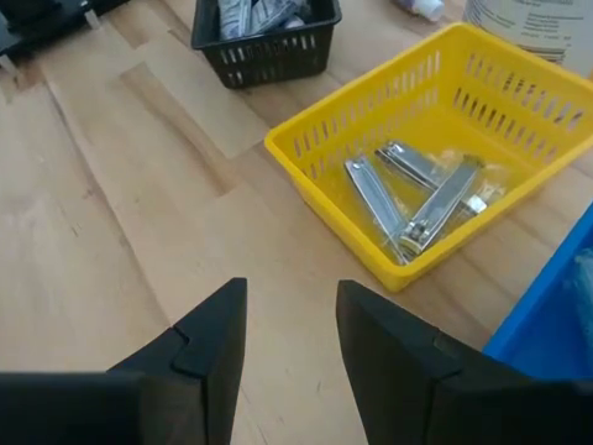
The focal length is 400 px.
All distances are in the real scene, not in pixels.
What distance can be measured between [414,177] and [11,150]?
34.6 cm

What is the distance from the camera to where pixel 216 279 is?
248mm

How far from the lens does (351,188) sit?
264mm

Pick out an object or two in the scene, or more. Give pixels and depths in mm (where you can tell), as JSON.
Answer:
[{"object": "yellow tray", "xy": [561, 118], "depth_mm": 237}, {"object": "blue tray", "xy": [541, 315]}]

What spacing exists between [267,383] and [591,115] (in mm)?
221

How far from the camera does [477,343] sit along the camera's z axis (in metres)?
0.211

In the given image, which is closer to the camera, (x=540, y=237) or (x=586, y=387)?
(x=586, y=387)

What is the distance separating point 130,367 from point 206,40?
0.311 metres

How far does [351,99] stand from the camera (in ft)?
0.811

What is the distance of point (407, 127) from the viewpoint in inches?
11.29

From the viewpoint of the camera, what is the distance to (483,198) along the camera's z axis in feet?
0.801

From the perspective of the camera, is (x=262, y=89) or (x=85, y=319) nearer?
(x=85, y=319)

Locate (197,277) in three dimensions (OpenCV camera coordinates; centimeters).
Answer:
(-6.4, 3.5, 25.0)

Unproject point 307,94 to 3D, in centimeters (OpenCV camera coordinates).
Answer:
(0.8, -10.5, 33.1)

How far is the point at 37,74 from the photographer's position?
405mm

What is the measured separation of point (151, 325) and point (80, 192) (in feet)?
0.453

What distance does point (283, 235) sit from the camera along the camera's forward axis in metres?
0.260

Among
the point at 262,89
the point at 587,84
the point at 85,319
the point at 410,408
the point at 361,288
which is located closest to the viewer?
the point at 410,408
